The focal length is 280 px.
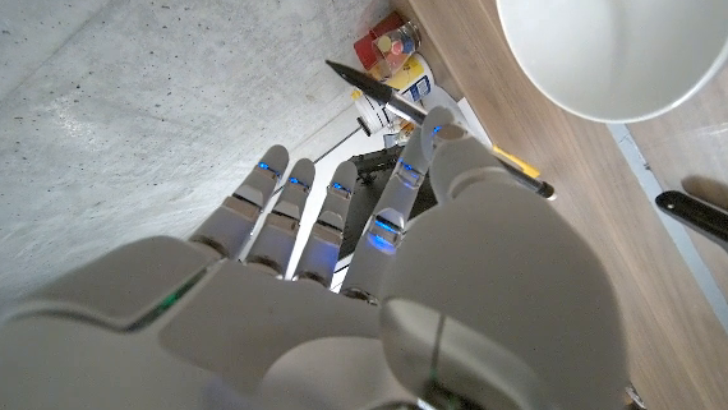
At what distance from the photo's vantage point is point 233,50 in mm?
548

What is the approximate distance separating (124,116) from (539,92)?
0.658 m

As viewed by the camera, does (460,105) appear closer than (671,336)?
No

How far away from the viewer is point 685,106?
0.205m

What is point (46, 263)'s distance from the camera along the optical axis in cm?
80.4

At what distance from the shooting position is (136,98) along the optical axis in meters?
0.491

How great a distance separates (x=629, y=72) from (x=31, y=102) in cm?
64.1

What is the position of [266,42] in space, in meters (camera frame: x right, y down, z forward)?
(-0.204, -0.311, 0.596)

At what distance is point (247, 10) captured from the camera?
1.606 feet

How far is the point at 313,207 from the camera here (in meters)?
2.371

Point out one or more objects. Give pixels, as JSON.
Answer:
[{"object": "pen", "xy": [385, 96]}]

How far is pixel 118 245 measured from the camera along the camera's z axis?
3.450ft

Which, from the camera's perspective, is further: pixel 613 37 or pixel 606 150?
pixel 606 150

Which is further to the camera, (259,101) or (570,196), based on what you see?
(259,101)

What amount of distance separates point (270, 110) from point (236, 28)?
1.273 feet

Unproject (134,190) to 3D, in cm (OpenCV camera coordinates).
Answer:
(-63.4, -3.5, 77.2)

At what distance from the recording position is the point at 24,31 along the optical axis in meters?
0.308

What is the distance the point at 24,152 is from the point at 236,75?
0.366 metres
